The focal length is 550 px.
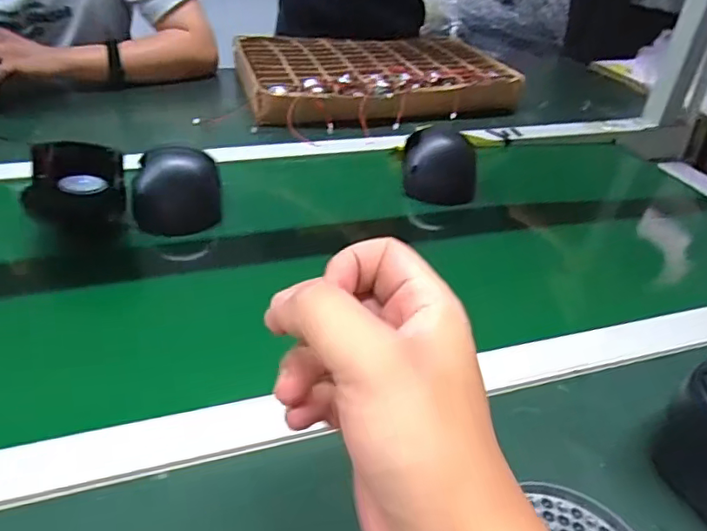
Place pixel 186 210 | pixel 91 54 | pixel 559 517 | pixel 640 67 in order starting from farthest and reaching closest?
1. pixel 640 67
2. pixel 91 54
3. pixel 186 210
4. pixel 559 517

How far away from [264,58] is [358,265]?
0.799 meters

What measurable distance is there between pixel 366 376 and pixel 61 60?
2.886ft

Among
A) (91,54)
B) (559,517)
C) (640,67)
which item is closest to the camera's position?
(559,517)

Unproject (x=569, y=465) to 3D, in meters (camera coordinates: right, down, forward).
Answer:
(0.153, 0.141, 0.391)

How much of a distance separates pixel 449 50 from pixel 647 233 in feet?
1.691

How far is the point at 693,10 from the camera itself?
84.1 cm

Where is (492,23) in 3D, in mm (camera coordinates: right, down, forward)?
(405, -704, 1606)

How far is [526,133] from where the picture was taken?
0.878 m

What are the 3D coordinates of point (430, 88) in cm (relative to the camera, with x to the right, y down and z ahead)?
(12.1, -28.1, 87.6)

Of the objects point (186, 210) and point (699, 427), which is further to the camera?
point (186, 210)

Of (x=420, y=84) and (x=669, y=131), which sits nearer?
(x=420, y=84)

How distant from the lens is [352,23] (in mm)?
1207

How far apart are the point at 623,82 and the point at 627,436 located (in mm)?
996

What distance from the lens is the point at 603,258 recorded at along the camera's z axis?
3.603ft

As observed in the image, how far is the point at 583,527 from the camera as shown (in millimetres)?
337

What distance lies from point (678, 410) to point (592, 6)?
1.103m

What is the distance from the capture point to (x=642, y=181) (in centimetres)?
96.5

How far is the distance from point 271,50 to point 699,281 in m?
0.858

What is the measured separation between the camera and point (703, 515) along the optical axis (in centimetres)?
35.8

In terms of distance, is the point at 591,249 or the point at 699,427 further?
the point at 591,249

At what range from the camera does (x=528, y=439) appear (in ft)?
1.346

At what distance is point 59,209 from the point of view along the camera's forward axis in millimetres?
560
